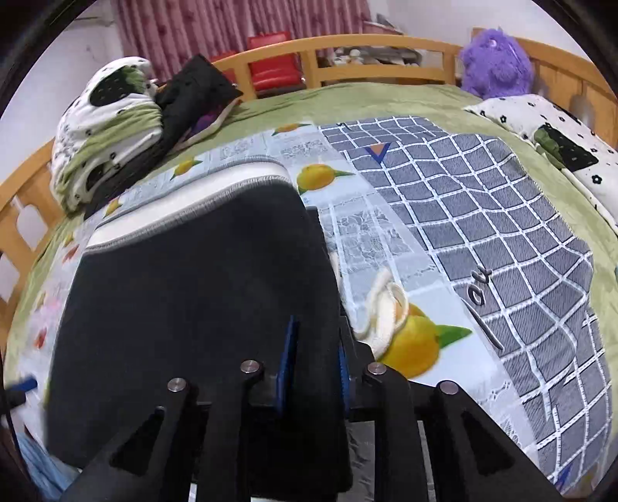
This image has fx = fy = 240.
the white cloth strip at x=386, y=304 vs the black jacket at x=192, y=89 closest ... The white cloth strip
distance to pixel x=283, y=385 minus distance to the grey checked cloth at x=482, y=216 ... -142 mm
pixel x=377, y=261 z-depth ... 203 mm
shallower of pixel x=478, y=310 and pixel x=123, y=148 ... Pixel x=478, y=310
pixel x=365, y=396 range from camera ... 68 mm
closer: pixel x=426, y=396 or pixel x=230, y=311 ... Pixel x=426, y=396
